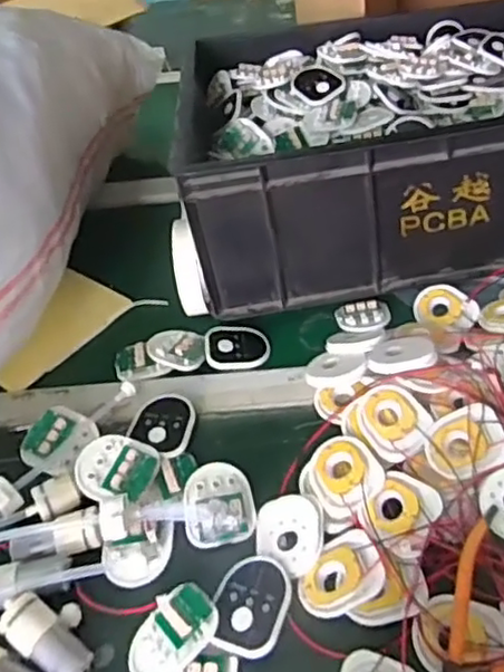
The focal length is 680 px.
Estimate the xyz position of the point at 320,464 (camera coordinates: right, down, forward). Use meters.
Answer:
(0.053, 0.093, 0.531)

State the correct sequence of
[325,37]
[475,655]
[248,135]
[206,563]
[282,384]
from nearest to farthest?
[475,655], [206,563], [282,384], [248,135], [325,37]

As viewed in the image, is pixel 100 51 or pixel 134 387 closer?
pixel 134 387

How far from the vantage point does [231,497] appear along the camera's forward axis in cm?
52.5

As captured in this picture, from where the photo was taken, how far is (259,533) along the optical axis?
0.513m

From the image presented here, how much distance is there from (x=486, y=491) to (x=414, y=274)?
9.00 inches

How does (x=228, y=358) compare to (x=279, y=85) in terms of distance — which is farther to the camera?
(x=279, y=85)

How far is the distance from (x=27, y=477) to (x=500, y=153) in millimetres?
459

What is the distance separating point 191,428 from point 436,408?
19.5 cm

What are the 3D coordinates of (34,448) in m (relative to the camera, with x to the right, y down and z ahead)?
(-0.169, 0.083, 0.579)

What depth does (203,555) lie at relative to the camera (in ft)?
1.670

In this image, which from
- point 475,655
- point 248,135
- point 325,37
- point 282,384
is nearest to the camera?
point 475,655

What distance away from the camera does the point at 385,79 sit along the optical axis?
0.702m

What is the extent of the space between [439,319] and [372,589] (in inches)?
9.64

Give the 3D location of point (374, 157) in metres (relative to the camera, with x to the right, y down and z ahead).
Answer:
(0.102, -0.147, 0.542)

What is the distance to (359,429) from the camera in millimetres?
535

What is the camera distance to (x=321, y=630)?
1.546 feet

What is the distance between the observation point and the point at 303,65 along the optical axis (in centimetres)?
74.5

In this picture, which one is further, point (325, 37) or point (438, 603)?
point (325, 37)

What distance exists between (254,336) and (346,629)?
0.261 metres

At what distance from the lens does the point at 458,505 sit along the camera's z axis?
0.484 metres

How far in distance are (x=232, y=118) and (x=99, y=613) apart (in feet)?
1.513

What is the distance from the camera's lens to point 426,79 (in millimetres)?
689
